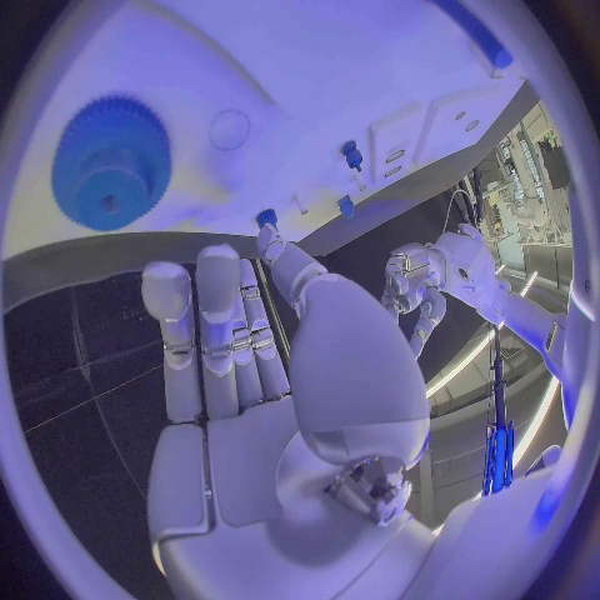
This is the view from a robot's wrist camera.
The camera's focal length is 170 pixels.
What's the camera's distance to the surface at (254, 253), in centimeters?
Roughly 29.0 centimeters
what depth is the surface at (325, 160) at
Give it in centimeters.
Roughly 13.1 centimeters
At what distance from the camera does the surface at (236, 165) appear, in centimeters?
Roughly 9.7 centimeters
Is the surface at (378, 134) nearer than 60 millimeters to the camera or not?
No
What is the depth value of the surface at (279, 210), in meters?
Roughly 0.187 meters
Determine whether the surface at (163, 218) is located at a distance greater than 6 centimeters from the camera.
Yes
